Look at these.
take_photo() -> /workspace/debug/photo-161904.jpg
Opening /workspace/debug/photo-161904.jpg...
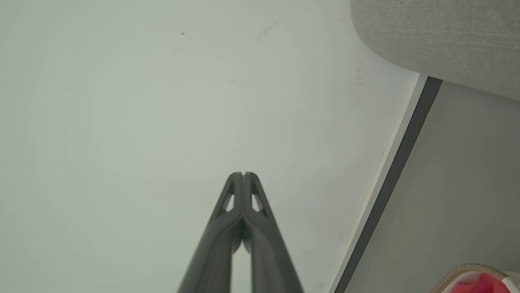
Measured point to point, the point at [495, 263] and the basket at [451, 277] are 158 mm apart.
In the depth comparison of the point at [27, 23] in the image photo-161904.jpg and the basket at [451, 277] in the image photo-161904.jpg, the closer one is the basket at [451, 277] in the image photo-161904.jpg.
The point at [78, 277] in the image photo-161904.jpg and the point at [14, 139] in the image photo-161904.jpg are 501 mm apart.
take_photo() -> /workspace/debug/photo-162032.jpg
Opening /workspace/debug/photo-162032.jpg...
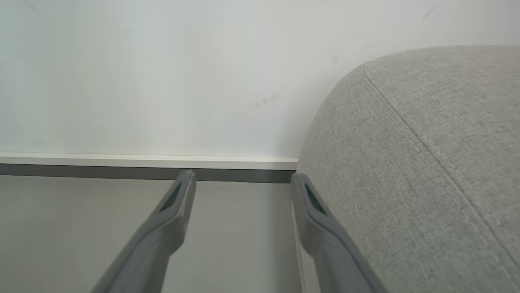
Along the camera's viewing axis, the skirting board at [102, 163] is 506 mm out.
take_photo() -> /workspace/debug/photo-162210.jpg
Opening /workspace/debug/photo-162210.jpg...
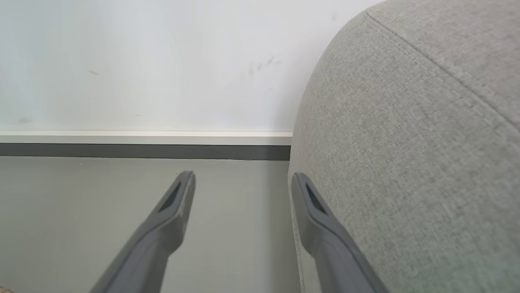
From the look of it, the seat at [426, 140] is 106 mm from the camera.
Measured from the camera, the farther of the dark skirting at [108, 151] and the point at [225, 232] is the dark skirting at [108, 151].
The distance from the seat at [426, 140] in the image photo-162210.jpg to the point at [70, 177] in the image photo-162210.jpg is 574 mm.
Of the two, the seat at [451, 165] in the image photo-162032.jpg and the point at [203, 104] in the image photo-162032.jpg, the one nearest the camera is the seat at [451, 165] in the image photo-162032.jpg.
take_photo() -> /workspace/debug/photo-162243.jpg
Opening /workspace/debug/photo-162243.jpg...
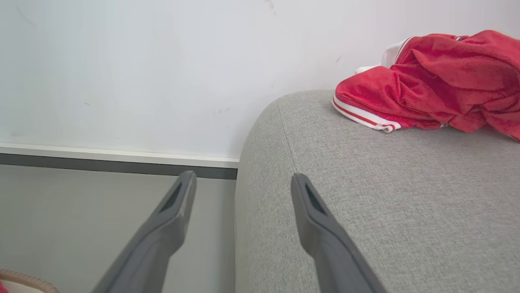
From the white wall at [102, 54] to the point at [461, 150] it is 571 mm.
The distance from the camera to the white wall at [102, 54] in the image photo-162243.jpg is 449 mm.
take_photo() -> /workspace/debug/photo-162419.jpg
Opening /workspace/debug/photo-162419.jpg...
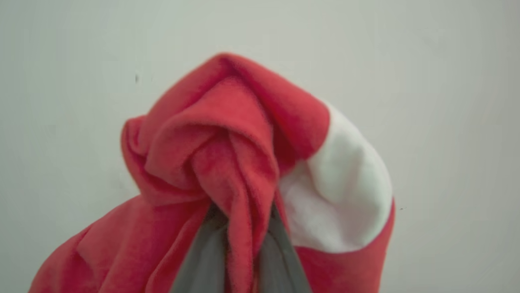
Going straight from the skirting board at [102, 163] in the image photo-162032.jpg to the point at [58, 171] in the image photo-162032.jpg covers 131 mm.
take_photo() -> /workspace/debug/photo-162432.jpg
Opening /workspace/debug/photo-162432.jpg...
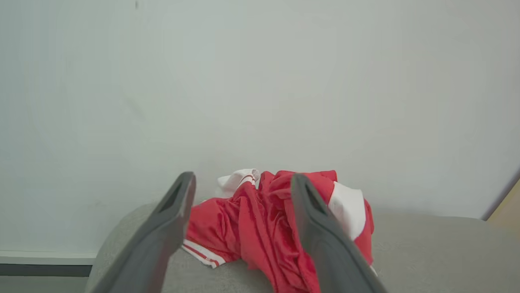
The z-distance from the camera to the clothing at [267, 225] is 251 mm.
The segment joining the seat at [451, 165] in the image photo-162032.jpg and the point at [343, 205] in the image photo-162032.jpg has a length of 72 mm.
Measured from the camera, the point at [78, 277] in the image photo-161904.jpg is 725 mm away.
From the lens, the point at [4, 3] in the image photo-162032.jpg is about 330 mm away.
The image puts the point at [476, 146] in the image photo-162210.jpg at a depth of 90 mm.
